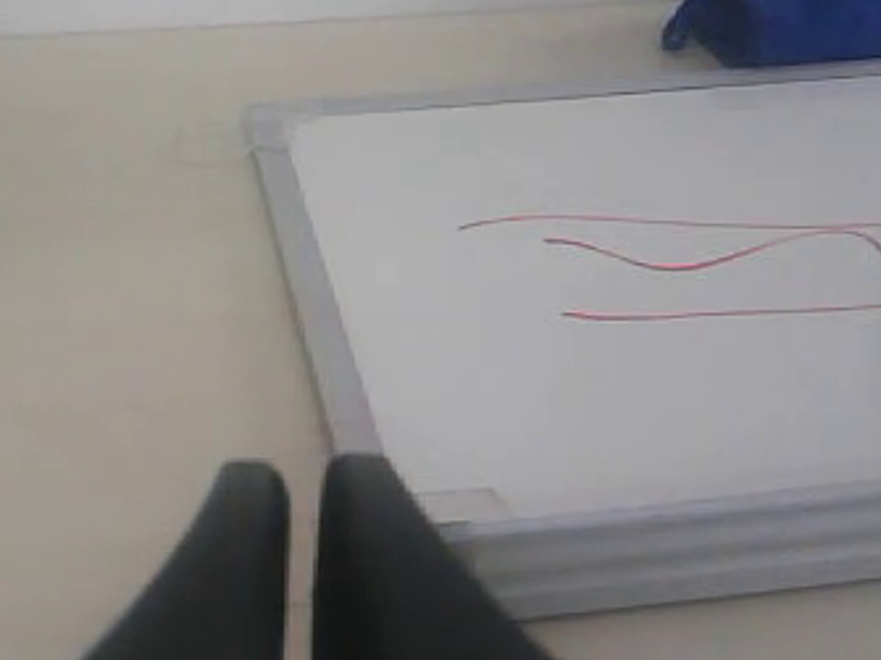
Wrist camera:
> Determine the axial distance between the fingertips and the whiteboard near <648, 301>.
32 cm.
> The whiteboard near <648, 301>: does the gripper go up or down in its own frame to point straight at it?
Down.
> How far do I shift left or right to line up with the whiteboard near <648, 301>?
Right by 12 cm.
